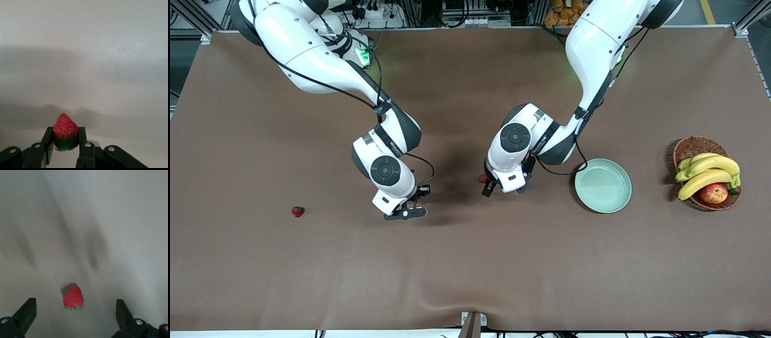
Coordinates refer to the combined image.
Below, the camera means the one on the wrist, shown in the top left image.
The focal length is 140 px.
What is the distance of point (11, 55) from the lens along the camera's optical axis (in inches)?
6.67

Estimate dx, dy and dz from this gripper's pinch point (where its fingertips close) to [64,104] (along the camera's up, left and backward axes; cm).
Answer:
(3.2, 0.6, -2.7)

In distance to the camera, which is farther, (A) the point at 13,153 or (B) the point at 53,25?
(B) the point at 53,25

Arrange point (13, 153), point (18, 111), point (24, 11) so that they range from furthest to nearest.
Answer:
point (18, 111)
point (24, 11)
point (13, 153)

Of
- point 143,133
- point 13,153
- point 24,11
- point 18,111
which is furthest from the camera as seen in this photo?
point 143,133

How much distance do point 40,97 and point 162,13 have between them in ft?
0.62

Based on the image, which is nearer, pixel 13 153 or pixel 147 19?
pixel 13 153

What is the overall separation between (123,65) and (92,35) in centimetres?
5.6

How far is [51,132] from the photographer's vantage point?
0.465ft

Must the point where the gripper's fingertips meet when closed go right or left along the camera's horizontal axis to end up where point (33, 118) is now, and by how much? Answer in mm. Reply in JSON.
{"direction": "left", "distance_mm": 51}

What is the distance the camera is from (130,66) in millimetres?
185

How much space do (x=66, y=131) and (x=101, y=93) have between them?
0.07 meters

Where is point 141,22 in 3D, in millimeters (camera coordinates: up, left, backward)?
(77, -71, -173)

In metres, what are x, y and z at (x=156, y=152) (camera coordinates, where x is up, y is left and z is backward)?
(-0.108, -0.114, -0.219)

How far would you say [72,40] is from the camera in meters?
0.17

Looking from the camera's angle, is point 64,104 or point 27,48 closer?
point 27,48

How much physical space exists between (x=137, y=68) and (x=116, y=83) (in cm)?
3.4

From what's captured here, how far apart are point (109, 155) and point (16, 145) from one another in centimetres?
16.0

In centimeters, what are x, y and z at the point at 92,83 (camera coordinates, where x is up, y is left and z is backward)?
(0.1, -1.2, -18.6)

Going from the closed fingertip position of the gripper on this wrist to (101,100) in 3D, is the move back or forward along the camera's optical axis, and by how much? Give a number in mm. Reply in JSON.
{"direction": "forward", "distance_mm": 31}

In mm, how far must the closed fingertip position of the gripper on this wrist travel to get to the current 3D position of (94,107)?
55

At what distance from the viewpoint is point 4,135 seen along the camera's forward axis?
0.19 meters

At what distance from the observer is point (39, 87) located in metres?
0.18

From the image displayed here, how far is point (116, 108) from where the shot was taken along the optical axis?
0.646 ft

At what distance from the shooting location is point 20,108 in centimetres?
18.6

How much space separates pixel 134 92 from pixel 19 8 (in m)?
0.18

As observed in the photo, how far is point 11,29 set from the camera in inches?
6.41
